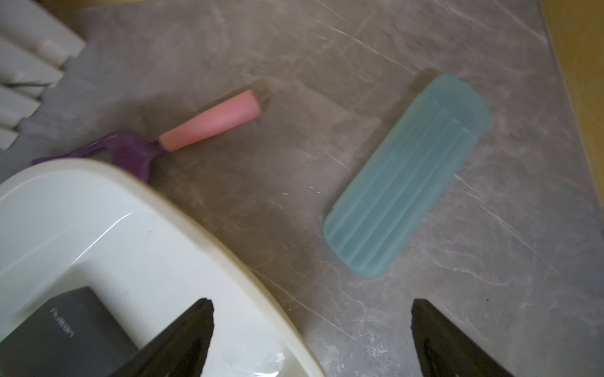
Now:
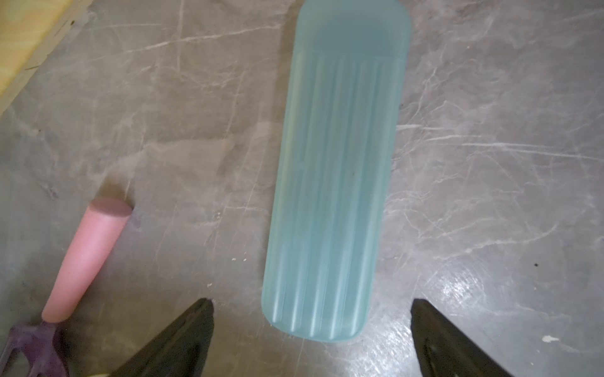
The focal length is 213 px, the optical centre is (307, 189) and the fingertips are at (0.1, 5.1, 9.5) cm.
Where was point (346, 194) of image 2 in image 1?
[406, 192]
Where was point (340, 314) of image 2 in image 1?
[369, 260]
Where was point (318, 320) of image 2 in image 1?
[354, 256]
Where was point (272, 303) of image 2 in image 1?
[331, 227]
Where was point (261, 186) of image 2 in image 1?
[355, 154]
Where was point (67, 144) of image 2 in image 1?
[240, 42]
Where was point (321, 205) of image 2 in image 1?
[389, 189]
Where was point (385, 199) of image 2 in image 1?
[426, 210]
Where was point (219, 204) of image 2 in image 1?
[321, 147]
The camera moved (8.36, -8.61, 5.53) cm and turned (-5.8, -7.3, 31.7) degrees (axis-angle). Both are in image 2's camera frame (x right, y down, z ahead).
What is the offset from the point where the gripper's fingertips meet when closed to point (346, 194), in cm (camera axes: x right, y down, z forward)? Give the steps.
Match in image 1: (406, 192)
Lens distortion: small
With the camera's turn undone = (406, 192) rotated by (5.8, 7.3, -31.7) degrees = (421, 106)
Shift in y = 106 - 194 = -88 px
Pixels from centre = 106 - 189 = -83 px
Depth = (focal length * move down - pixels from centre * move ahead) / shift = (213 * (-8.61) - (-83) * 5.53) / (-88) = (-1833.93 - (-458.99)) / (-88) = -1374.94 / (-88) = 15.6 cm
Right of the camera = (x - centre x) * depth / focal length = (346 - 307) * 15.6 / 213 = 2.9 cm
Down from the camera = (y - centre y) * depth / focal length = (194 - 189) * 15.6 / 213 = 0.4 cm
From the fingertips = (right, down, depth) - fingertips = (2.9, 0.4, 15.6) - (0.1, 5.1, 9.5) = (2.8, -4.7, 6.1) cm
Between the fingers? no
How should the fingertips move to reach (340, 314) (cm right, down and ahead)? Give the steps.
Match in image 1: (369, 260)
Lens distortion: small
With the camera's turn undone = (369, 260) rotated by (5.8, 7.3, -31.7) degrees = (421, 189)
Shift in y = 189 - 314 = -125 px
Pixels from centre = 189 - 189 = 0 px
Depth = (focal length * move down - pixels from centre * move ahead) / shift = (213 * (-8.61) - 0 * 5.53) / (-125) = (-1833.93 - 0) / (-125) = -1833.93 / (-125) = 14.7 cm
Right of the camera: about 2.2 cm
Down from the camera: about 8.1 cm
From the fingertips = (right, down, depth) - fingertips = (2.2, 8.1, 14.7) - (0.1, 5.1, 9.5) = (2.1, 3.0, 5.2) cm
Between the fingers? no
